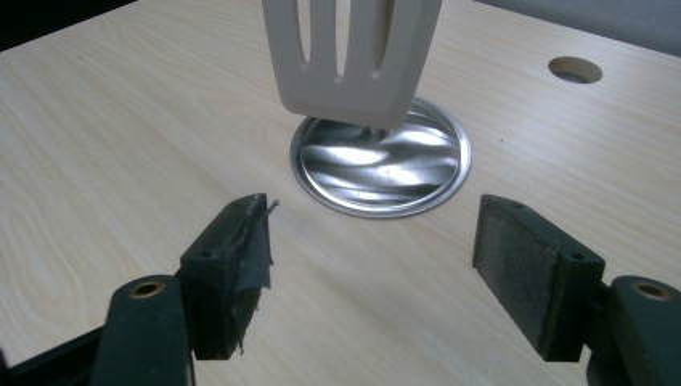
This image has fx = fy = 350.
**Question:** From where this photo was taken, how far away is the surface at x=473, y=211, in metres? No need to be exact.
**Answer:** 0.25 m

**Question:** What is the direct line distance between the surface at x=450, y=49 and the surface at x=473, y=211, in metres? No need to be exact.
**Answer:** 0.21 m

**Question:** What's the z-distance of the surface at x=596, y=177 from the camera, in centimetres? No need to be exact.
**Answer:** 26 cm

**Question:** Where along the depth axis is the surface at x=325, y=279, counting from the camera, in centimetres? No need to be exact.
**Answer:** 23 cm

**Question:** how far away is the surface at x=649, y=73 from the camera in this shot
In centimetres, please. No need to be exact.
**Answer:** 33 cm

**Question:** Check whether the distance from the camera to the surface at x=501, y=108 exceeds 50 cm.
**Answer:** Nope

